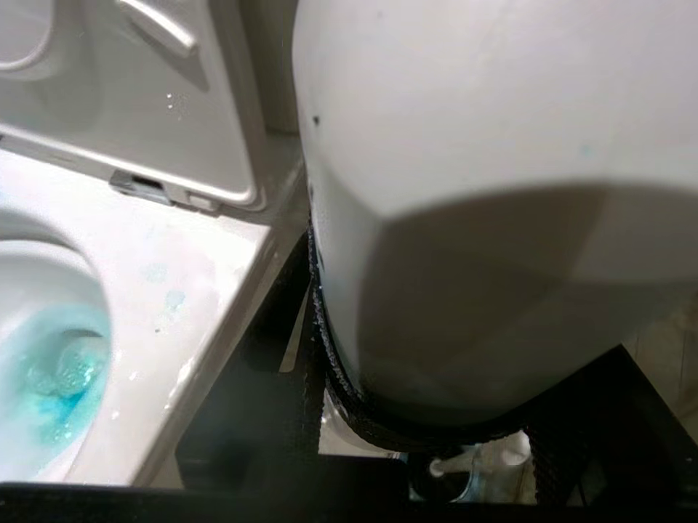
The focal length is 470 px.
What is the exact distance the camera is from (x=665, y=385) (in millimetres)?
737

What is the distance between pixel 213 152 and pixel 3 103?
0.562 ft

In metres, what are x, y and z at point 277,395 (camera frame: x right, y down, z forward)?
(-0.011, 0.022, 0.077)

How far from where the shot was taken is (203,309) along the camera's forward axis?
15.02 inches

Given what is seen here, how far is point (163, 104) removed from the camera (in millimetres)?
308

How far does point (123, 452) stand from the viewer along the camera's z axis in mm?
347

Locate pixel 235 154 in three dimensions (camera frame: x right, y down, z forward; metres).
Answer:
(-0.077, -0.074, 0.327)

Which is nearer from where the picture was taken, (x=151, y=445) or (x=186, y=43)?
(x=186, y=43)

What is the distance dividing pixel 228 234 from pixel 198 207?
33mm

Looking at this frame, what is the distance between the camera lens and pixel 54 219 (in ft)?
1.342

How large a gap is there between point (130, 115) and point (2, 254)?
0.837 ft

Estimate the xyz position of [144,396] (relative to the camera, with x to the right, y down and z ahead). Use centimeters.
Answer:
(-15.3, 10.1, 36.0)

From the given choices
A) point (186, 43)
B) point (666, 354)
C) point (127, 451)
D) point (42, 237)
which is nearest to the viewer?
point (186, 43)

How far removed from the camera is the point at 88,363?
1.846ft

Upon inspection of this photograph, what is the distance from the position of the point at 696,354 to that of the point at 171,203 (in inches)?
33.46

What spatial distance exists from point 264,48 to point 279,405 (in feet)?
0.844

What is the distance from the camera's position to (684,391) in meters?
0.733

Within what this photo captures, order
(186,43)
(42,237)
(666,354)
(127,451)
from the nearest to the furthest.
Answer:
(186,43) → (127,451) → (42,237) → (666,354)

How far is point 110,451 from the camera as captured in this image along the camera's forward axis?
347 mm

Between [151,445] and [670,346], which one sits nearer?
[151,445]

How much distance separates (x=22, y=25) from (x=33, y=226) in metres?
0.184

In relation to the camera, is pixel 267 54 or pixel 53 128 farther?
pixel 53 128

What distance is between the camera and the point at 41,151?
0.406 metres
